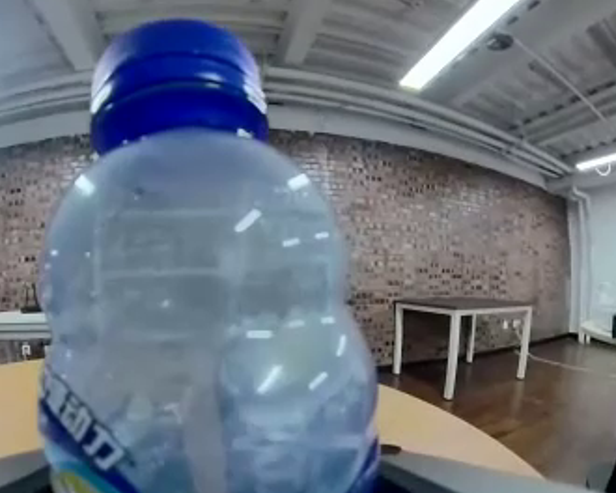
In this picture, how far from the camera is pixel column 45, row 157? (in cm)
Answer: 188.2 cm
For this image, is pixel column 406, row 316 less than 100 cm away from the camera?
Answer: nope
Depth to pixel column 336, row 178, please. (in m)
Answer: 2.760 m
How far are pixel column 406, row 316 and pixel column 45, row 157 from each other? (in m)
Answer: 3.806 m
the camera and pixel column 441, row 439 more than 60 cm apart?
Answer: nope
